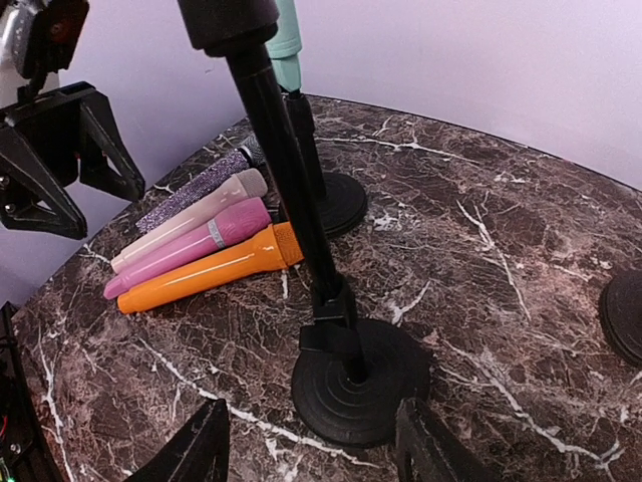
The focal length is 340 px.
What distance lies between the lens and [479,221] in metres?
0.357

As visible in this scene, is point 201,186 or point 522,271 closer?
point 522,271

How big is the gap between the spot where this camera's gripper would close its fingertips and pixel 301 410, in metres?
0.178

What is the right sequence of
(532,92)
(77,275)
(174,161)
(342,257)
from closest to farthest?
(342,257), (532,92), (77,275), (174,161)

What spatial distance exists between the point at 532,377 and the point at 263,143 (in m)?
0.279

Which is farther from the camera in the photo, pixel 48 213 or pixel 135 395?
pixel 135 395

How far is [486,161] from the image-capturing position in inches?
16.63

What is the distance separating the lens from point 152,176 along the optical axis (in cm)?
59.9

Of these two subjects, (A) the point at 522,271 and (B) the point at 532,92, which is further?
(B) the point at 532,92

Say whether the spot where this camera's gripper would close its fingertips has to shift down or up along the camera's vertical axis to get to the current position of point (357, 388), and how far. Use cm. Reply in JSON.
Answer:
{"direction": "down", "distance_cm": 6.1}

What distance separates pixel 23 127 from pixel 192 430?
0.647 ft

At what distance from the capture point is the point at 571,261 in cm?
29.3

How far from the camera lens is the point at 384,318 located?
306 millimetres

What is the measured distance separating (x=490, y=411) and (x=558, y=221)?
24.0cm

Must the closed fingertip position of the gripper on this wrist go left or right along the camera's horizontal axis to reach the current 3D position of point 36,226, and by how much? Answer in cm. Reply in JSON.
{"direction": "left", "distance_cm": 16.1}

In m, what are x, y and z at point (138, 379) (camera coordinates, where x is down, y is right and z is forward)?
(0.143, -0.180, 0.309)

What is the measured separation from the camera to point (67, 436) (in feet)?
0.882

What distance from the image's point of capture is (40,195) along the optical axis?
14.0cm

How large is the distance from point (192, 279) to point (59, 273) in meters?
0.302

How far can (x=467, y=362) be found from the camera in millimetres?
259

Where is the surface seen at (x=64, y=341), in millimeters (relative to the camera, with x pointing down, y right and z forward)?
(131, -325, 359)

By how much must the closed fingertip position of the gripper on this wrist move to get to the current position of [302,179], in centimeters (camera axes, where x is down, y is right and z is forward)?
(-7.3, -0.3, 2.1)

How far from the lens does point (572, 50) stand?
1.009 ft

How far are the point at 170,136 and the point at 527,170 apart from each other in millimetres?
604

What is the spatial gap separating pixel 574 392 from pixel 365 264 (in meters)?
0.240

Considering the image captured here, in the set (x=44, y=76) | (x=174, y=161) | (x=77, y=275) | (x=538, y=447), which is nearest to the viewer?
(x=44, y=76)

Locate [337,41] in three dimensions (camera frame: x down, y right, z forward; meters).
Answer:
(-0.370, 0.048, 0.561)
